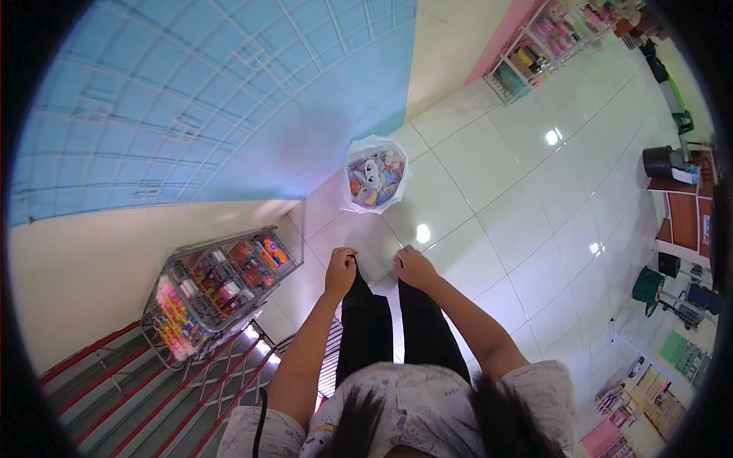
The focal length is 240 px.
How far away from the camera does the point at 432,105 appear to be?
102.0cm

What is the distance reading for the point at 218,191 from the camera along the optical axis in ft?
1.626

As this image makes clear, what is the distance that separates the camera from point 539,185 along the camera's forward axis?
1029mm

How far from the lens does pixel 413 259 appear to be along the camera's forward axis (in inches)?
21.64

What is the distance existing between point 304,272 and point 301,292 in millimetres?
131

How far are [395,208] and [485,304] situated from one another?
0.736 meters

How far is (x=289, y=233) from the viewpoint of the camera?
1201 mm

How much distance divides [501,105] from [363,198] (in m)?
0.916

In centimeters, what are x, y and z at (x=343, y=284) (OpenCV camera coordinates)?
(-5.7, 11.1, 53.8)

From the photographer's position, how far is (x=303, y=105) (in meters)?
0.434

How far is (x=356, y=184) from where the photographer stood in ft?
3.202

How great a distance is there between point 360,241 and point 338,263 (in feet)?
2.051

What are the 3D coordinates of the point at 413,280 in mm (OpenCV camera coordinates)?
(103, 97, 521)

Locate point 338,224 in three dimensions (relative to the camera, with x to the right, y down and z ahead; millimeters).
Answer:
(-149, -63, 1173)

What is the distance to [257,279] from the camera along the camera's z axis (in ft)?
3.126

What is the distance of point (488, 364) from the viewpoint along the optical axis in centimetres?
31.7
